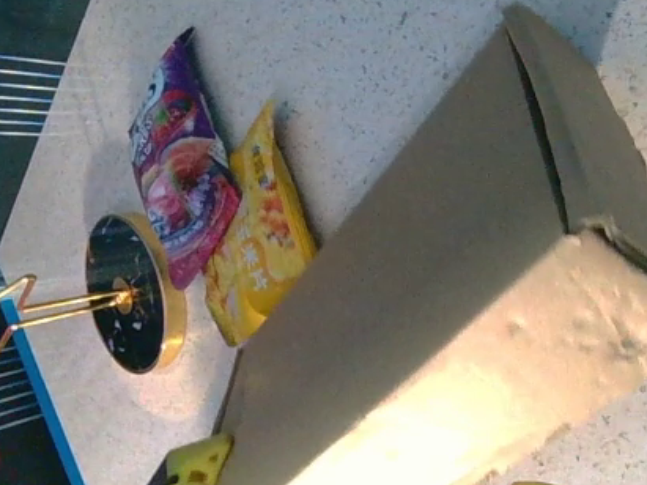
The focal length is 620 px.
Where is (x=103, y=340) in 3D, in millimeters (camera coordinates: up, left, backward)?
(-101, 226, -635)

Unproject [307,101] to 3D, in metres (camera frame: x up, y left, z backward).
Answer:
(0.092, 0.010, -0.415)

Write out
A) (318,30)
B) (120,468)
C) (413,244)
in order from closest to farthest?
(413,244) < (318,30) < (120,468)

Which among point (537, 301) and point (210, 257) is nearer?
point (537, 301)

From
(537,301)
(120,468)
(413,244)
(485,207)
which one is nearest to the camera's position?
(537,301)

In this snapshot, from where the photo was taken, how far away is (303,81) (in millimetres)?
416

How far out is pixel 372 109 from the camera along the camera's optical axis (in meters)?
0.377

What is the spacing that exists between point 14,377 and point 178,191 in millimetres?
598

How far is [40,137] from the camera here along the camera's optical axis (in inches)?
28.73

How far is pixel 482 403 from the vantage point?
0.620 feet

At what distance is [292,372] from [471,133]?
143mm

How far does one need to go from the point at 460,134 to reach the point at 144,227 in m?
0.368

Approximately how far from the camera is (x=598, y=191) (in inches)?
6.44

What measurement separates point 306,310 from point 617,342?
0.200m

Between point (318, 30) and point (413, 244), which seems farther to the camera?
point (318, 30)

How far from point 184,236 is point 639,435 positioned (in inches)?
13.18

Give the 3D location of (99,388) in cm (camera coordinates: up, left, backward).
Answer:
(-16.8, 25.7, -70.9)

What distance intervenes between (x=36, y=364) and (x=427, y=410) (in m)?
0.789

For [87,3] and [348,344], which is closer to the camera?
[348,344]

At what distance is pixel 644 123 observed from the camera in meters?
0.268

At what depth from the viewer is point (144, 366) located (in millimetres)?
583

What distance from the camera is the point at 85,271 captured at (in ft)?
2.105

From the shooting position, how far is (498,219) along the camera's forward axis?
19.1 centimetres
